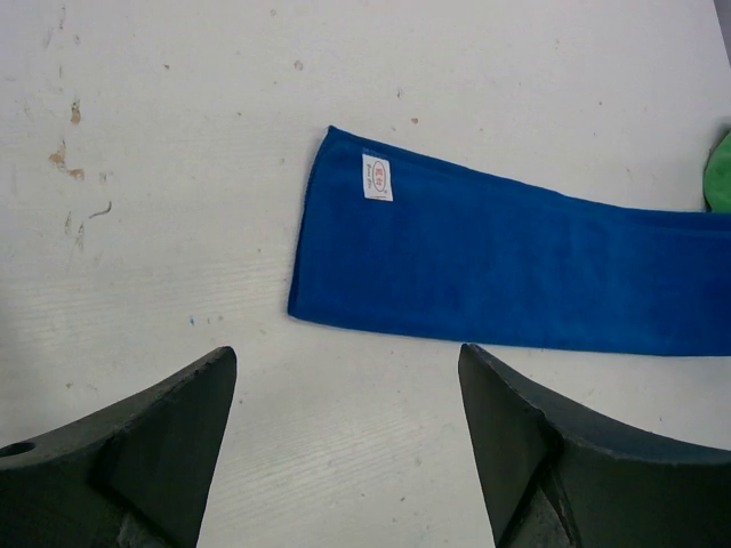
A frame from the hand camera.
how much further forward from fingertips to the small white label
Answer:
22.9 centimetres
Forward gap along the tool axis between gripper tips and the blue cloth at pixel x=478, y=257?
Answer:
19.1 centimetres
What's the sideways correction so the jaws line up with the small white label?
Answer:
right 1.3 centimetres
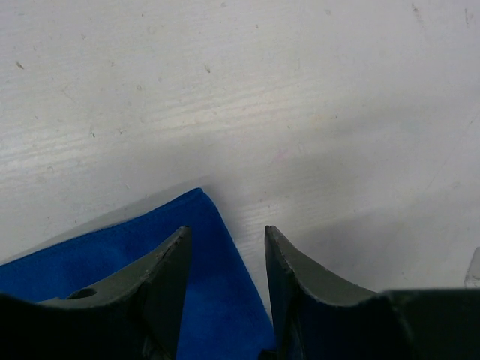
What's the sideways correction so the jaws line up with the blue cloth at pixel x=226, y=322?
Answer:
left 0.5 centimetres
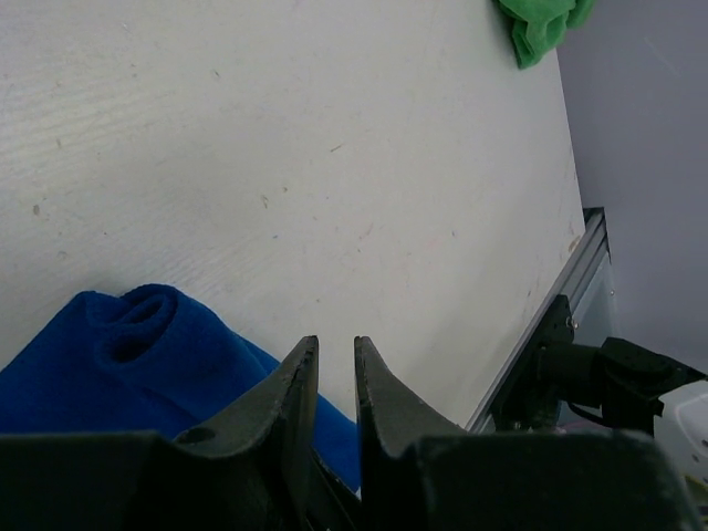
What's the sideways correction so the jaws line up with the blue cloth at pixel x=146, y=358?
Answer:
left 7.0 centimetres
